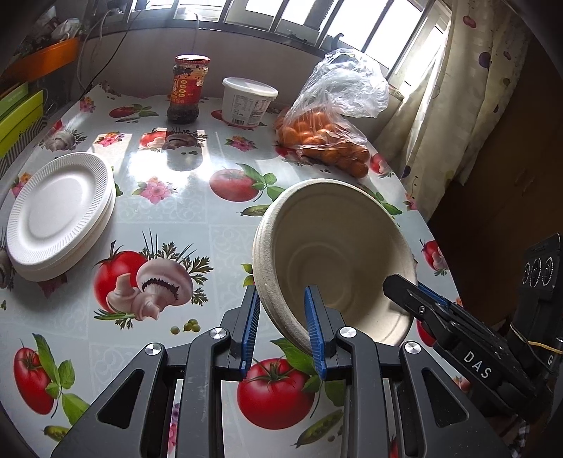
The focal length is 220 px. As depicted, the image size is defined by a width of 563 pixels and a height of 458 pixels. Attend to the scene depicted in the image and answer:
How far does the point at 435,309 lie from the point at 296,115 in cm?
38.6

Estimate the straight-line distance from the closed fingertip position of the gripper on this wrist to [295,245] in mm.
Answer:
47

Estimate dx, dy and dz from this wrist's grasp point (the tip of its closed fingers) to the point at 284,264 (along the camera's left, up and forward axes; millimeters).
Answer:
(-4, 15, 29)

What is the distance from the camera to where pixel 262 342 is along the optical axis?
17.6cm

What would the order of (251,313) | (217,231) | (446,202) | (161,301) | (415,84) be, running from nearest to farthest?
(251,313), (161,301), (217,231), (415,84), (446,202)

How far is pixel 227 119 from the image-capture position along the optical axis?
0.396m

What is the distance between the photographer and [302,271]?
0.553ft

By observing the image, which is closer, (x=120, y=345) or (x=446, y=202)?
(x=120, y=345)

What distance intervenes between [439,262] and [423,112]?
0.422 metres

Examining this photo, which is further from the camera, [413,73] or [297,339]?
[413,73]

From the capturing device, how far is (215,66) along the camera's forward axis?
16.98 inches

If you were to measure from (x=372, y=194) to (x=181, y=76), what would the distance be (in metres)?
0.436

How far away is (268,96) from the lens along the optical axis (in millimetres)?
356

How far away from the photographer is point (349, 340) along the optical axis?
0.073 metres

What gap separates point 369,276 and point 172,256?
187 millimetres

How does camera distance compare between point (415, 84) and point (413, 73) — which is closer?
point (415, 84)

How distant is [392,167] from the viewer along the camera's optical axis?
0.692 m

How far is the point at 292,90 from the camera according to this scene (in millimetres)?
538

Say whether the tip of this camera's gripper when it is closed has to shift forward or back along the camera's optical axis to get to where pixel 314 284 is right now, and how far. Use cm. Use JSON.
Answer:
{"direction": "forward", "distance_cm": 3.9}

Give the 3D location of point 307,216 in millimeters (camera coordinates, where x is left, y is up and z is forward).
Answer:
(-21, 15, 164)

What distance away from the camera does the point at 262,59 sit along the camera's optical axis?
44.6 cm

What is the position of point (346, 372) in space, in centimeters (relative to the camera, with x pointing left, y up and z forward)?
(-2.4, -5.0, 6.6)

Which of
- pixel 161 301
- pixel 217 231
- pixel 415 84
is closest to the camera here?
pixel 161 301

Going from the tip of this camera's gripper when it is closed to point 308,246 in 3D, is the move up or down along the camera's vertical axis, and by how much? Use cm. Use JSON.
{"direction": "up", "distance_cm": 2.7}

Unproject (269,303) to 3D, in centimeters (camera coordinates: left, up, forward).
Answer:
(0.5, -3.3, 10.3)

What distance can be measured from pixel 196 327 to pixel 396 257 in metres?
0.180

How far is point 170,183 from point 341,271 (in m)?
0.231
